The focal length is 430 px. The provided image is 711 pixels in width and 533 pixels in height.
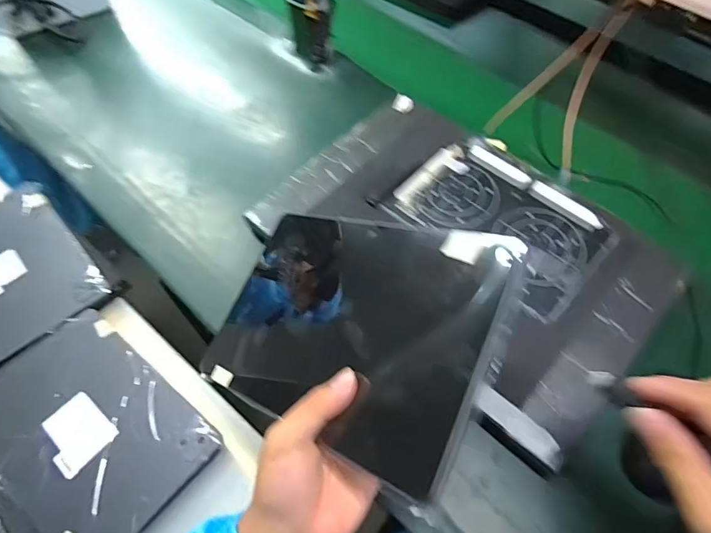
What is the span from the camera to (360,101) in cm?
62.1

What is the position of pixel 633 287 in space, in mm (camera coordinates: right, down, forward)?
(268, 20, 391)

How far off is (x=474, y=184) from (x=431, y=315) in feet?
0.804

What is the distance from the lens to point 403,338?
28.4 cm

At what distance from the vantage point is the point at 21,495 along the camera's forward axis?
0.452m

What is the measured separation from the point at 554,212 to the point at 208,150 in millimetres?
417

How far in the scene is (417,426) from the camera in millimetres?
248

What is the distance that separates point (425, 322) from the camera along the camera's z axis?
27.9cm

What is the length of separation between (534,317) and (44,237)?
641mm

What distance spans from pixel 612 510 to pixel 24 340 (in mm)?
650

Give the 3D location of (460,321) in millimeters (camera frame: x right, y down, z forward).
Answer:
(66, 35, 262)

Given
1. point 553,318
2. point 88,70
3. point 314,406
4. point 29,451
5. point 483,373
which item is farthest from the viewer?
point 88,70

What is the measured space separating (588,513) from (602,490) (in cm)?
2.2

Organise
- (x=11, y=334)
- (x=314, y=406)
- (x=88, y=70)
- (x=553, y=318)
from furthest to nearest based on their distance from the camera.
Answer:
(x=88, y=70), (x=11, y=334), (x=553, y=318), (x=314, y=406)

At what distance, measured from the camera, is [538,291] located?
39.7 centimetres

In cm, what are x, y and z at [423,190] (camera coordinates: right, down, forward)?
(7.8, -8.2, 47.6)

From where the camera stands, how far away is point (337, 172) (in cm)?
50.1

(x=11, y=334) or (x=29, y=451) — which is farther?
(x=11, y=334)

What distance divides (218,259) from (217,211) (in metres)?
0.066

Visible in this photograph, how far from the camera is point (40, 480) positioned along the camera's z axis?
1.498 ft

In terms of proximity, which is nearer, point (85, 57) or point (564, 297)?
point (564, 297)

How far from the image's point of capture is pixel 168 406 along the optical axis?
493 millimetres

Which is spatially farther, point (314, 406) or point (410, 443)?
point (314, 406)
